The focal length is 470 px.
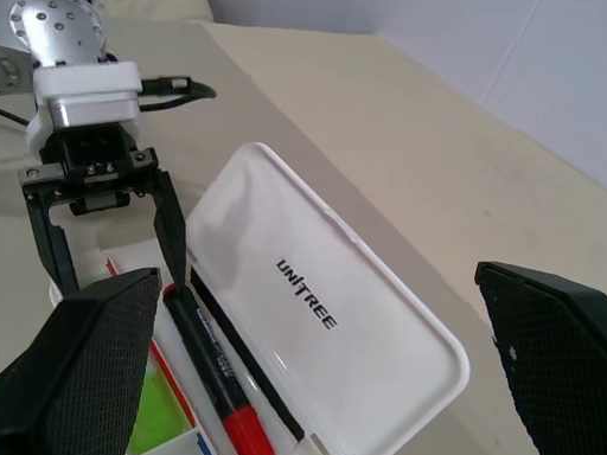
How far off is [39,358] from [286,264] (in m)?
0.221

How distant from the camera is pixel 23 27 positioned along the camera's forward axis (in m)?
0.269

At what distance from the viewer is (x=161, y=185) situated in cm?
28.3

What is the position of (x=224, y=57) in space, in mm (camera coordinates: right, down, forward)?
(-108, -233, 641)

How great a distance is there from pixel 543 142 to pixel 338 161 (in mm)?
334

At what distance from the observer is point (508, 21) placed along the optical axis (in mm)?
668

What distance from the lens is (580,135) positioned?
2.010 feet

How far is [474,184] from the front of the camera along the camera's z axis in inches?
21.15

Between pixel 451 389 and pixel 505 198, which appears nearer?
pixel 451 389

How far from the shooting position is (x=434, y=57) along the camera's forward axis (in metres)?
0.771

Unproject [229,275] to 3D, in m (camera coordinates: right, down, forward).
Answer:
(-0.048, 0.031, 0.302)

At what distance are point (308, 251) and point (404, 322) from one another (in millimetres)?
71

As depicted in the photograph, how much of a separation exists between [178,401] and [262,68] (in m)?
0.499

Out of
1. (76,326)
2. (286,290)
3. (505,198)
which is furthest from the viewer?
(505,198)

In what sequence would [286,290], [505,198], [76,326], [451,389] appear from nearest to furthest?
[76,326] → [451,389] → [286,290] → [505,198]

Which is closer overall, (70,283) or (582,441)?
(582,441)

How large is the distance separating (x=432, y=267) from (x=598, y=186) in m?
0.343

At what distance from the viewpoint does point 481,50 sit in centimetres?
70.7

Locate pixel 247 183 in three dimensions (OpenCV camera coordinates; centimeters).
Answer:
(-3.8, -2.9, 30.9)

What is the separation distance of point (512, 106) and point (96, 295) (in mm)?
716

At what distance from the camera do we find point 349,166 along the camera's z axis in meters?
0.496

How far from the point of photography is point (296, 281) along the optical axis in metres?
0.274

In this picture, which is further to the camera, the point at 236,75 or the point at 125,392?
the point at 236,75
